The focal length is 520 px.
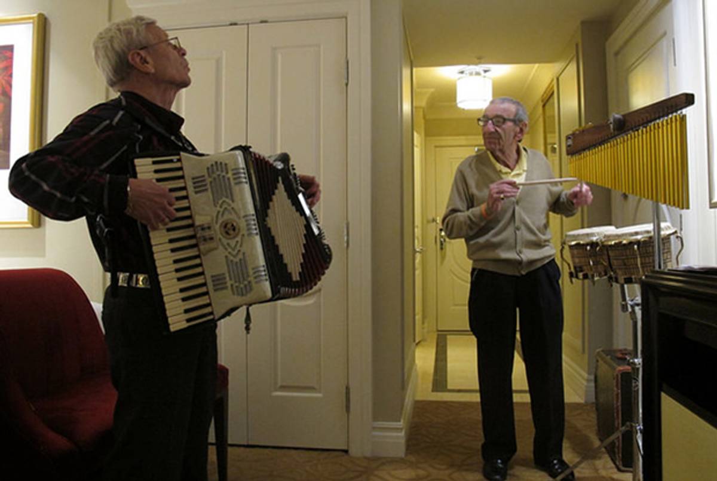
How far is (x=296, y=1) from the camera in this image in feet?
8.02

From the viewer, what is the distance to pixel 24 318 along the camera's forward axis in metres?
1.73

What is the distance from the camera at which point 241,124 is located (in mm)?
2498

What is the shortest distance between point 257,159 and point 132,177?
29cm

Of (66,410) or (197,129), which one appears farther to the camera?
(197,129)

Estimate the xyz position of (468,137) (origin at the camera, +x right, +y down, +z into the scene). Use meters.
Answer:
(1.30, -1.21, 6.14)

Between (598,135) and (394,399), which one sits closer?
(598,135)

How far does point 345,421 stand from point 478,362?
27.0 inches

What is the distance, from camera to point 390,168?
7.91ft

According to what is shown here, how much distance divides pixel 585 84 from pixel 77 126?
113 inches

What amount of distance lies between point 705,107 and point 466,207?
95 cm

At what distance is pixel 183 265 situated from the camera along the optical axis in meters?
1.08

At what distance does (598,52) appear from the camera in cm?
310

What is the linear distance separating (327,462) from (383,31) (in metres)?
1.97

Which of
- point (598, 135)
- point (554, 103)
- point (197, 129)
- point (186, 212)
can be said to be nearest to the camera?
point (186, 212)

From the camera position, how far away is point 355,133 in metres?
2.38

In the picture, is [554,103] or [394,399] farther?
[554,103]

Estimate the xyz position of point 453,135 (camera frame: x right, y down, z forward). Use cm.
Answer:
(112, -123, 616)

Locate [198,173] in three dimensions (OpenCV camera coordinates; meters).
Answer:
(-0.34, -0.14, 1.12)

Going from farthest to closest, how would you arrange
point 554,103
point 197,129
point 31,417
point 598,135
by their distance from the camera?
point 554,103
point 197,129
point 598,135
point 31,417

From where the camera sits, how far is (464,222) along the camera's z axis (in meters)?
2.06

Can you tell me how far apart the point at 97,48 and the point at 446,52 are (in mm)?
2796

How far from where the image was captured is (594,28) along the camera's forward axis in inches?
122
